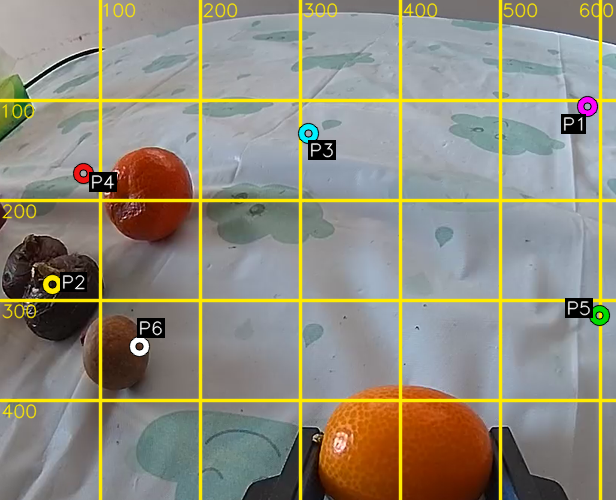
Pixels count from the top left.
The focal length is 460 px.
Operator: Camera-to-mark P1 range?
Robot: 267 mm
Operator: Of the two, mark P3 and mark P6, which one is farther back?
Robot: mark P3
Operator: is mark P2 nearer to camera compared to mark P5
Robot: no
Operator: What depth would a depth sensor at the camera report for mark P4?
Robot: 290 mm
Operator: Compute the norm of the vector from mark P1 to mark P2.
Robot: 328 mm
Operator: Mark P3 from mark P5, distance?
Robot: 187 mm
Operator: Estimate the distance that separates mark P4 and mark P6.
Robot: 193 mm
